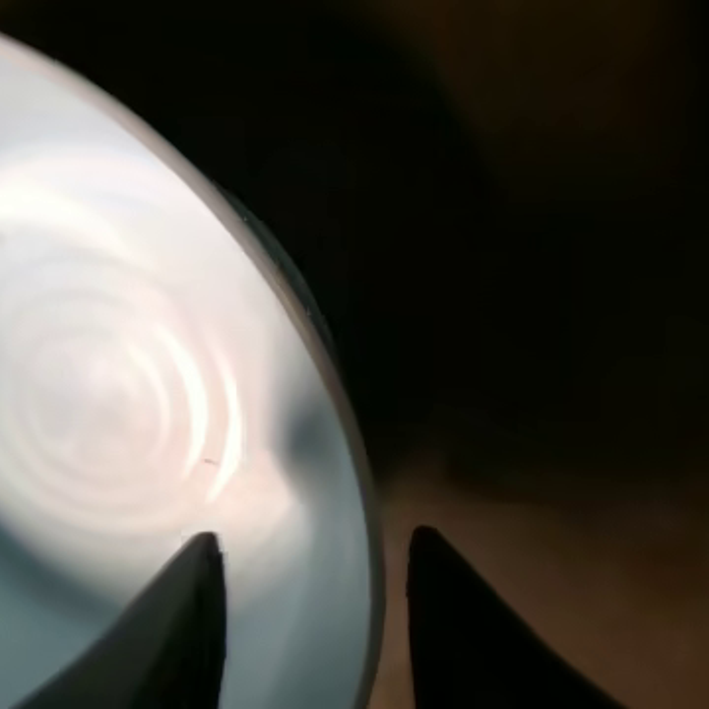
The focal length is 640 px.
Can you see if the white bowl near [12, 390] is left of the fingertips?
Yes
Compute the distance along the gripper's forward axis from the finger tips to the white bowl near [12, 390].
Estimated 3cm.
